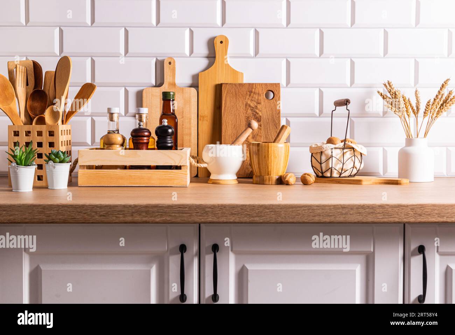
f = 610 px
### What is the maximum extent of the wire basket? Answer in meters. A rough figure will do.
0.2 m.

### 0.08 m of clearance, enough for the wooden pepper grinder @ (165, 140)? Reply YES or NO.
YES.

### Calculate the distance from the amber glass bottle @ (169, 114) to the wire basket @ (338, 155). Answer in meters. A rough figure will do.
0.5 m.

